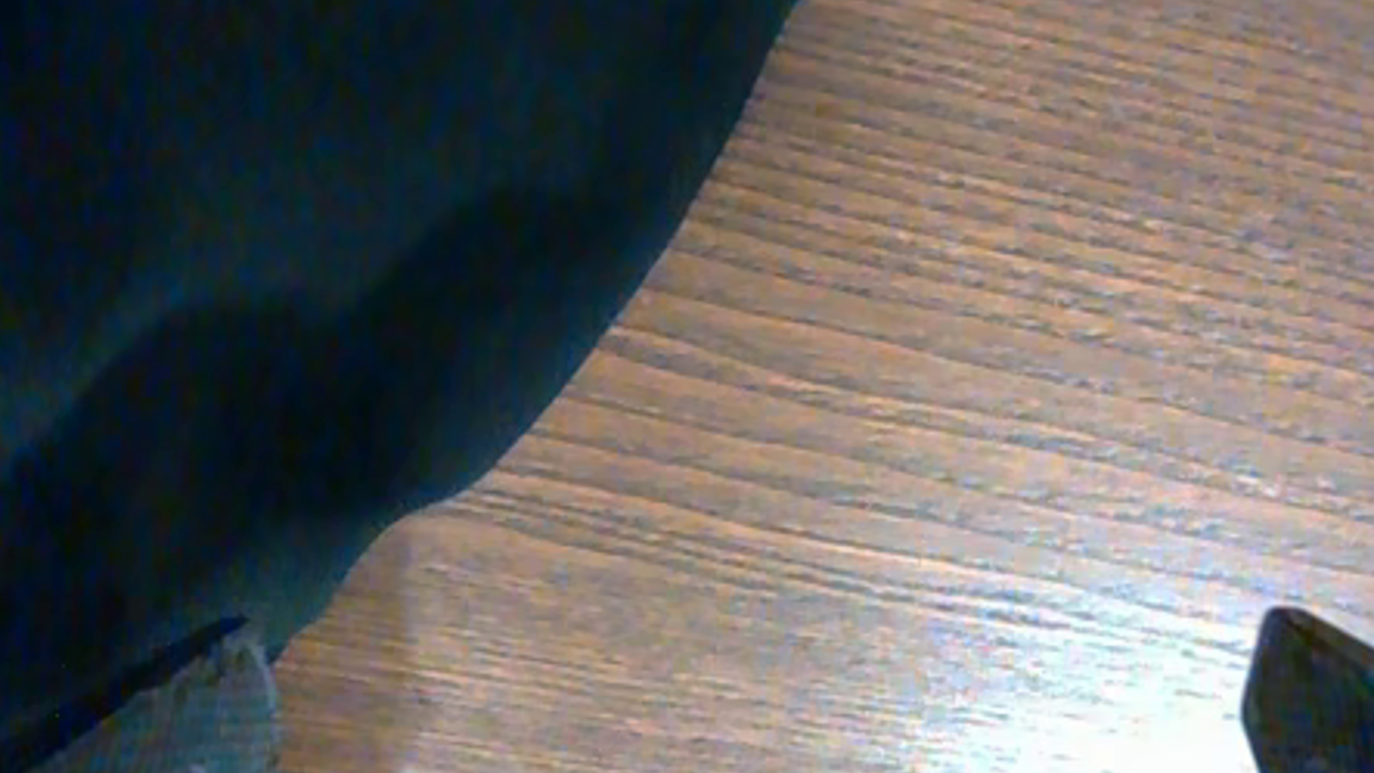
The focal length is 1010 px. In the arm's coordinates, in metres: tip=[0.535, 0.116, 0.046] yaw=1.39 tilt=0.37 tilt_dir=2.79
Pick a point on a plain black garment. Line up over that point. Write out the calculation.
Plain black garment: at (258, 212)
Where the gripper would land: (738, 515)
Offset right in the image ≈ -0.062 m
Offset up in the image ≈ 0.044 m
Image right, in the arm's axes = (cos(yaw), sin(yaw)) = (cos(1.39), sin(1.39)) = (0.180, 0.984)
Image up, in the arm's axes = (-sin(yaw), cos(yaw)) = (-0.984, 0.180)
Move = offset right · image right + offset up · image up = -0.062 · (0.180, 0.984) + 0.044 · (-0.984, 0.180) = (-0.054, -0.053) m
Goal = tip + move = (0.535, 0.116) + (-0.054, -0.053) = (0.481, 0.063) m
Distance to move = √((-0.054)² + (-0.053)²) = 0.076 m
Lined up before the move (within 0.02 m)? 0.076 ≥ 0.02, so no
